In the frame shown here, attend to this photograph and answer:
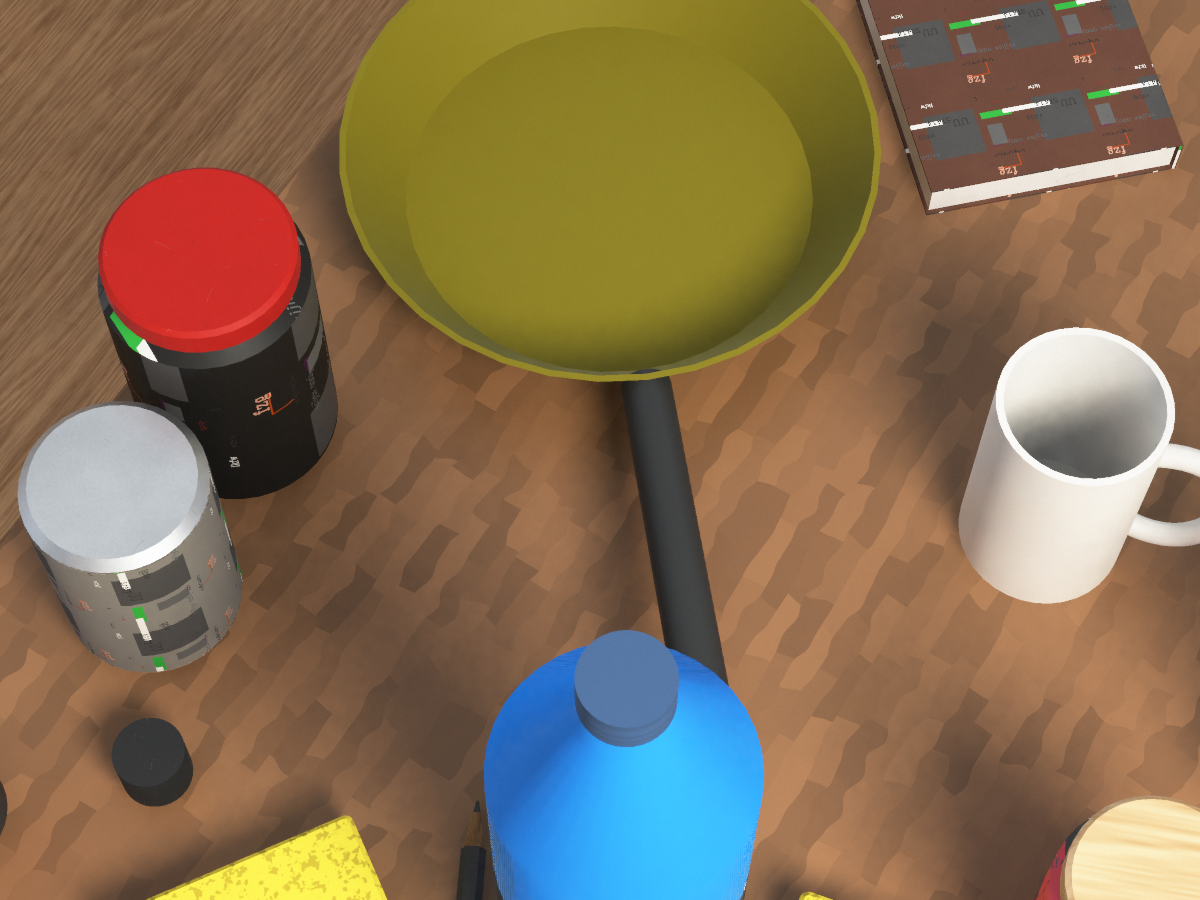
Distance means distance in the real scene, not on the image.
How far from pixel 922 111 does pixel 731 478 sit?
200 millimetres

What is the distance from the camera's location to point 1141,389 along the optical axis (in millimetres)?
1015

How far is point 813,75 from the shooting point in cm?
116.7

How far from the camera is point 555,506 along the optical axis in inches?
43.21

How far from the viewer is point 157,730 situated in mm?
1025

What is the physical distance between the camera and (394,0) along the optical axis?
85.13 inches

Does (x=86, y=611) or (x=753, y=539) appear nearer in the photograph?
(x=86, y=611)

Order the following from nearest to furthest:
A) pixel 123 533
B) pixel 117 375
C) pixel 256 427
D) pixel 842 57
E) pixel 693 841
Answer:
pixel 693 841
pixel 123 533
pixel 256 427
pixel 842 57
pixel 117 375

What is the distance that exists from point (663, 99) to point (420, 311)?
178mm

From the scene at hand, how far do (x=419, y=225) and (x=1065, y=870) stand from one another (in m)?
0.442

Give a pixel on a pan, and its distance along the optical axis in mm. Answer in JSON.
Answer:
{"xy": [614, 203], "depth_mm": 1162}

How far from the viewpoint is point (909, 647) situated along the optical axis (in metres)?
1.068

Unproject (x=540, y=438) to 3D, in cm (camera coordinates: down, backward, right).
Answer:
(-0.5, -111.2, -2.6)

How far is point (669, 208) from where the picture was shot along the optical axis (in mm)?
1161

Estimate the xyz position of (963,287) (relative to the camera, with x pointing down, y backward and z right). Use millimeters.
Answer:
(-73, -1147, 164)

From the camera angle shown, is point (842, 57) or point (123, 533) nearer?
point (123, 533)

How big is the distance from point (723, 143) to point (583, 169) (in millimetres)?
66

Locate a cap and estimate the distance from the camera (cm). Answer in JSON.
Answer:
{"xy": [152, 762], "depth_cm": 101.9}

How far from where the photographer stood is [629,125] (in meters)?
1.181
